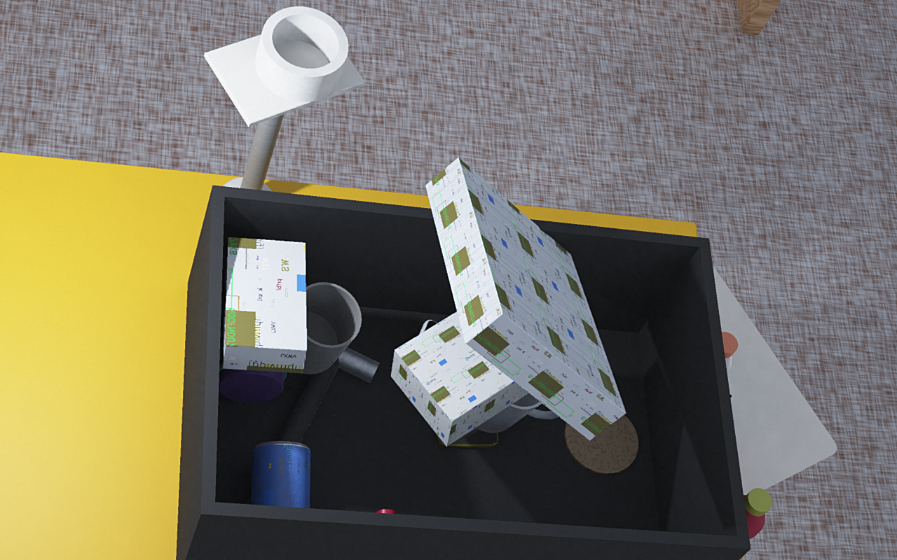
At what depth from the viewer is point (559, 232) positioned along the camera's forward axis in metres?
2.080

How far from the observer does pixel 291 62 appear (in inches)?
79.46

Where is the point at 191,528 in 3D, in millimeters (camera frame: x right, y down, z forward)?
(-270, 262, 1860)

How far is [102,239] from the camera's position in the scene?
217.4cm

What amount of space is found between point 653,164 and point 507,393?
1528 mm

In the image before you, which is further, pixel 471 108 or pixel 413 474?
pixel 471 108

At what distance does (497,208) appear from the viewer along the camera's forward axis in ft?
6.530

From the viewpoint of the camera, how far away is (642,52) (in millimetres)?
3587

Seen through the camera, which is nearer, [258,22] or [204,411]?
[204,411]

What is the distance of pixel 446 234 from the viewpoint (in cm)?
192.8

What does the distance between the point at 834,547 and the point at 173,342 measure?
146.4 centimetres

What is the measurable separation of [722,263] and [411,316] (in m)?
1.275

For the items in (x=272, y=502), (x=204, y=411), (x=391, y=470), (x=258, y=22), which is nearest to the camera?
(x=204, y=411)

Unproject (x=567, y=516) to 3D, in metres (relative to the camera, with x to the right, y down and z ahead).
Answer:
(0.144, 0.286, 2.138)

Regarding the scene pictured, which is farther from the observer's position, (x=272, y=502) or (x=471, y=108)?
(x=471, y=108)

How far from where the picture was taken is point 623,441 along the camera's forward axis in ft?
7.240

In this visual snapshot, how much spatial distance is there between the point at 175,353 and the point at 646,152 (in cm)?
155.3

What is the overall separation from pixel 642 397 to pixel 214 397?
2.075 feet

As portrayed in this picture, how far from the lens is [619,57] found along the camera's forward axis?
11.694ft

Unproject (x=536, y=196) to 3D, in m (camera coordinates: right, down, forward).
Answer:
(0.166, -0.158, 3.334)

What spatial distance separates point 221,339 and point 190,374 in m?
0.068

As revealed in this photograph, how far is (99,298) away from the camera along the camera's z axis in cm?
213.1

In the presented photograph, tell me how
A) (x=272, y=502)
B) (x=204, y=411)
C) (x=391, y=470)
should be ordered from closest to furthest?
(x=204, y=411)
(x=272, y=502)
(x=391, y=470)
